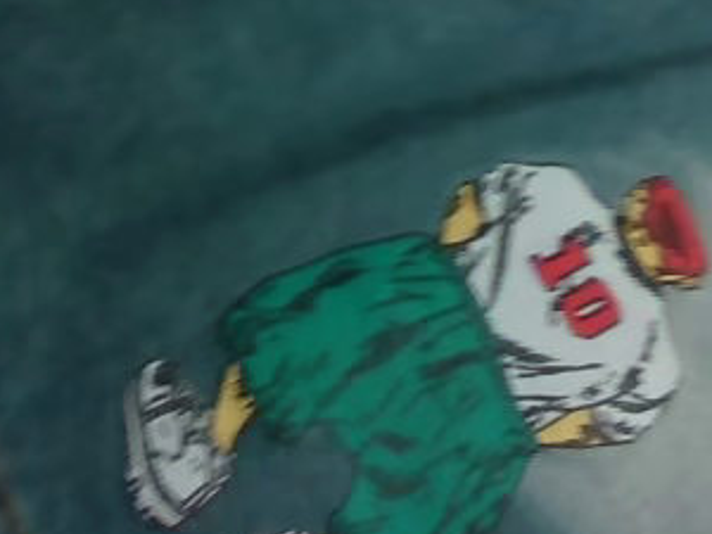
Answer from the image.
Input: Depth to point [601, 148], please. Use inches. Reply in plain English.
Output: 12.7 in from the camera.
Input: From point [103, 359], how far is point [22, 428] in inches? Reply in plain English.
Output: 0.7 in
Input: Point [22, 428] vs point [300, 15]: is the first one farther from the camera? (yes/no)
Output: no
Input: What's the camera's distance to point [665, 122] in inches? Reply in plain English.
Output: Maybe 13.3 in.
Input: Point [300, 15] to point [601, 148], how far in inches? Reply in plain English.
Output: Close to 3.7 in.
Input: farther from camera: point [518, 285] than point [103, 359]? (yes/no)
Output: yes
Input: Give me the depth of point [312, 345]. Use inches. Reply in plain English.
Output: Estimated at 9.9 in.
